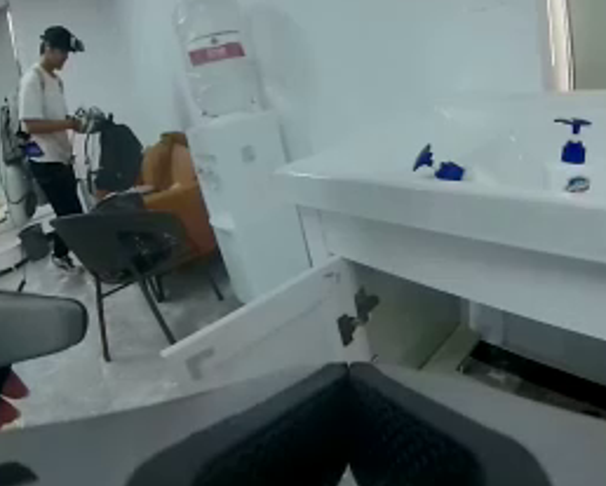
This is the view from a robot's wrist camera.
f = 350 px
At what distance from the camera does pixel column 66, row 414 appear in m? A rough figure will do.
Roughly 1.2 meters.
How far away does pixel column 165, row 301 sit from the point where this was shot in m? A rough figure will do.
Roughly 1.9 meters.
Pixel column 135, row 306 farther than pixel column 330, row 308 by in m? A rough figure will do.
Roughly 1.3 meters.
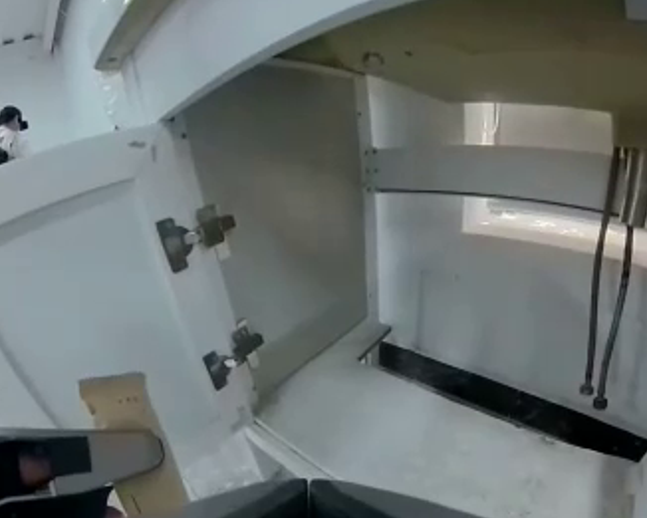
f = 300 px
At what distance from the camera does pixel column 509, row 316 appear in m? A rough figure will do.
Roughly 0.6 meters.
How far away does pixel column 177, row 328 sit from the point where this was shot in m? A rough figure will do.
Roughly 0.3 meters.
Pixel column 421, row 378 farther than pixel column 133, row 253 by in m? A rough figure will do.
Roughly 0.5 meters.
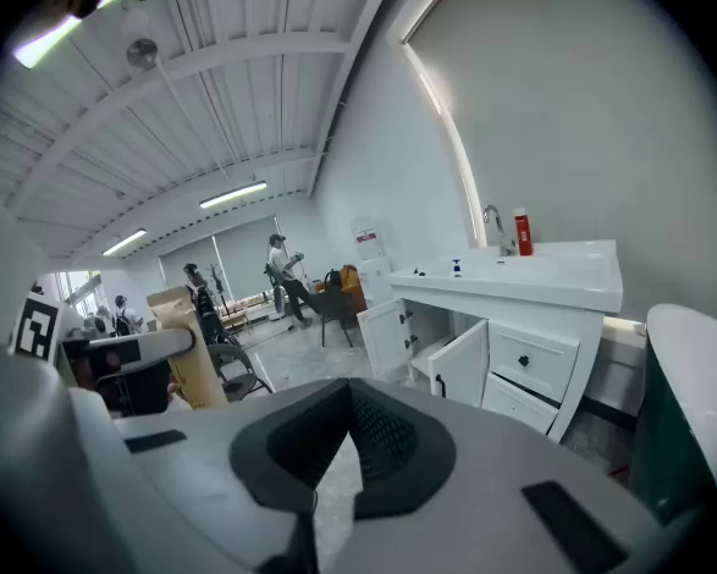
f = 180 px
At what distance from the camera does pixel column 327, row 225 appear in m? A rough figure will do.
Roughly 3.8 meters.
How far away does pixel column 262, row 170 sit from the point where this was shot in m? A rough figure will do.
Roughly 2.6 meters.
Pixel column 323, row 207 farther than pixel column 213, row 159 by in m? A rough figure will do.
Roughly 1.8 meters.
